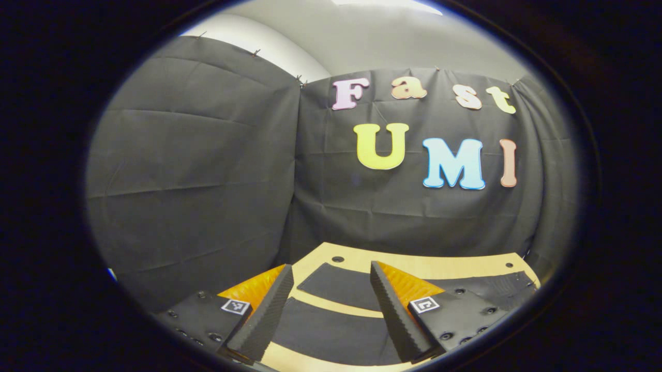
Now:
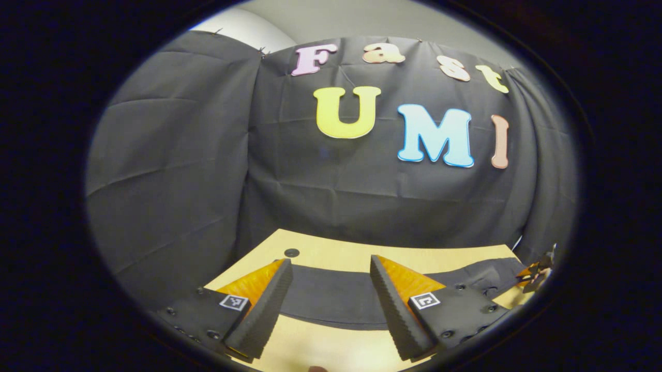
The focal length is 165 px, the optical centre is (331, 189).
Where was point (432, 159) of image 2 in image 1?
[450, 185]
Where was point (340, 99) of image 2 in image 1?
[375, 135]
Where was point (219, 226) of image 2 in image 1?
[265, 239]
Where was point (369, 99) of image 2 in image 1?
[399, 135]
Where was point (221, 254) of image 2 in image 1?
[263, 264]
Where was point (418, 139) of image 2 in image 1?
[439, 169]
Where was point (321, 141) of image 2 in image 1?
[361, 171]
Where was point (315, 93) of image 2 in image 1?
[355, 128]
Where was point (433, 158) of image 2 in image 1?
[451, 184]
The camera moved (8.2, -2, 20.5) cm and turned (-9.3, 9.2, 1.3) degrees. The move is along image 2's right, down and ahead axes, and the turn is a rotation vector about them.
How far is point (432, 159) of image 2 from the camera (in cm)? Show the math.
In image 1: (450, 185)
Lens distortion: too large to triangulate
Depth by eye: about 70.8 cm
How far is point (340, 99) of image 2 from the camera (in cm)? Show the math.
In image 1: (375, 135)
Lens distortion: too large to triangulate
Depth by eye: about 82.2 cm
